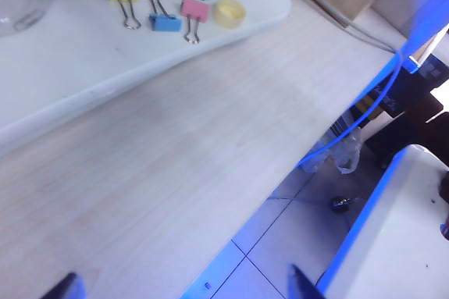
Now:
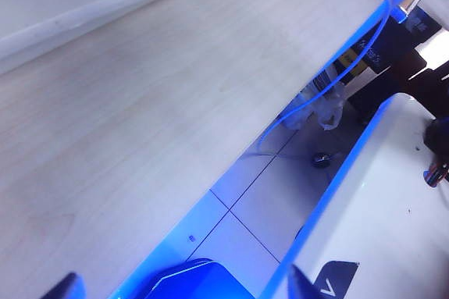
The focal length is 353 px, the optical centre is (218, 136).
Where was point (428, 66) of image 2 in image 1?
[445, 109]
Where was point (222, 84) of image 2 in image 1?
[239, 140]
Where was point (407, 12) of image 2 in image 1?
[418, 62]
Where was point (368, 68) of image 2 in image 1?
[384, 112]
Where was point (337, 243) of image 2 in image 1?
out of view
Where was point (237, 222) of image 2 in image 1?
[254, 269]
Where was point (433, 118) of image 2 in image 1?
[448, 169]
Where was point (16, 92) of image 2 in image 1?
[51, 152]
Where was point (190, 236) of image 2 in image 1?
[206, 284]
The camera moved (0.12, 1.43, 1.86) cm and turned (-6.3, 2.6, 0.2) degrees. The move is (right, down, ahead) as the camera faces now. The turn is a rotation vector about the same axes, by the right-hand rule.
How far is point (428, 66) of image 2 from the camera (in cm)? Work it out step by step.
Same point in image 1: (445, 109)
Lens distortion: small
With the camera's turn undone = (445, 109) rotated by (6.3, -2.6, -0.2) degrees = (426, 70)
Parallax in y = 70 - 66 = 4 px, too small to triangulate
Depth: about 145.9 cm
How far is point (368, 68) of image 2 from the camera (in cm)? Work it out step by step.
Same point in image 1: (384, 112)
Lens distortion: small
With the camera's turn undone = (384, 112) rotated by (6.3, -2.6, -0.2) degrees = (367, 73)
Parallax in y = 73 - 68 = 5 px, too small to triangulate
Depth: about 134.0 cm
